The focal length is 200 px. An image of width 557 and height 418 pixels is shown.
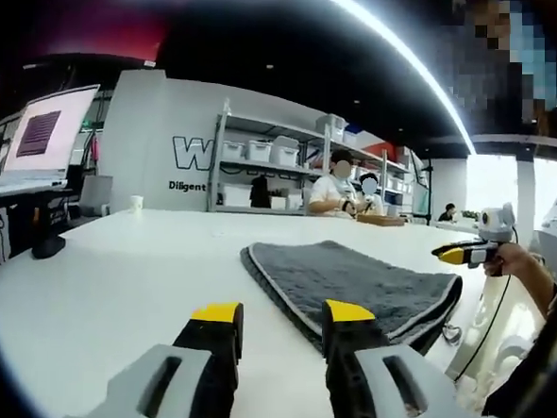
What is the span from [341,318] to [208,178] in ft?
9.35

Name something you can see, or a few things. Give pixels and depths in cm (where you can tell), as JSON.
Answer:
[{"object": "white table", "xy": [117, 291], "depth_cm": 17.3}, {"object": "grey towel", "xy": [352, 280], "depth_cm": 26.5}, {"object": "paper cup", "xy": [137, 203], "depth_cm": 76.9}, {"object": "cable", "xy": [492, 322]}, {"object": "screen", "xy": [41, 141]}]

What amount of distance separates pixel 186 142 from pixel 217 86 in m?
1.03

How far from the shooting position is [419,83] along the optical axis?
2.06 metres

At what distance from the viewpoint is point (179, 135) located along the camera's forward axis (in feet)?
7.97

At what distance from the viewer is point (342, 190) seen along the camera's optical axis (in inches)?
68.70

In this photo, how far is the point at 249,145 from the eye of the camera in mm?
2318

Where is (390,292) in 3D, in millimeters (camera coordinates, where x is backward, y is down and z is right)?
(-218, 108, 146)

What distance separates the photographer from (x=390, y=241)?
67.3 cm

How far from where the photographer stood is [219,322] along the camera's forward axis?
0.260ft

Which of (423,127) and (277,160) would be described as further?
(423,127)

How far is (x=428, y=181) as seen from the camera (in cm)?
205.8

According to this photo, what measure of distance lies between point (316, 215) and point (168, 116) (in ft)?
7.82

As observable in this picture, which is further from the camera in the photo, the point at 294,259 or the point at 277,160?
the point at 277,160

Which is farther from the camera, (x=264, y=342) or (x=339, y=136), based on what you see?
(x=339, y=136)

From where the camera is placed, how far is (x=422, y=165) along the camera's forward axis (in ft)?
6.22

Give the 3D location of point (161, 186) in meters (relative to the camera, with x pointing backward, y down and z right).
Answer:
(-2.382, -0.313, -1.567)

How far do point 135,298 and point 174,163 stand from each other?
269.0 cm
